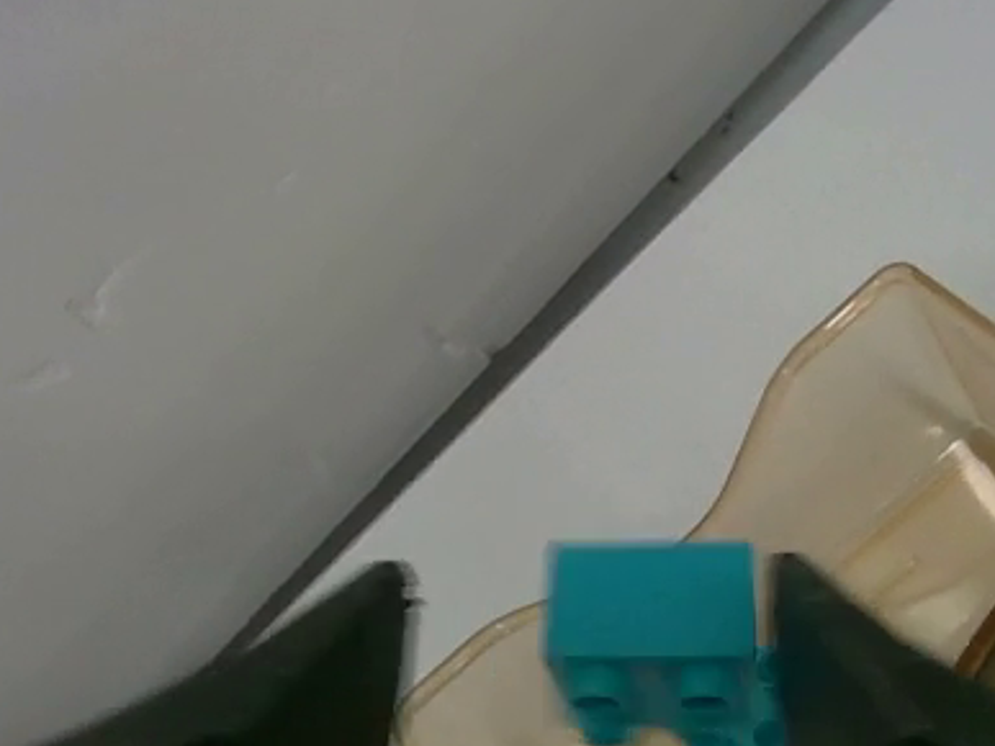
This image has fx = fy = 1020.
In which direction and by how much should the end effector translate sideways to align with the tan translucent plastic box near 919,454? Right by 8.2 cm
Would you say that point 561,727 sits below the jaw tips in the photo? Yes
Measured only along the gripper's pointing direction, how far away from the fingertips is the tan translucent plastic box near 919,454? 8.7 cm
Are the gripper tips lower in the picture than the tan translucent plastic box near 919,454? Yes
